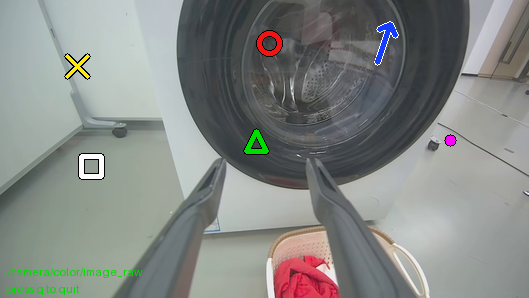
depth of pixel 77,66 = 97.2cm
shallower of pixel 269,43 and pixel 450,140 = pixel 269,43
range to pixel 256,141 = 41.2cm
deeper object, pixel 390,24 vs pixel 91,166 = pixel 91,166
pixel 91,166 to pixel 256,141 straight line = 85.7cm
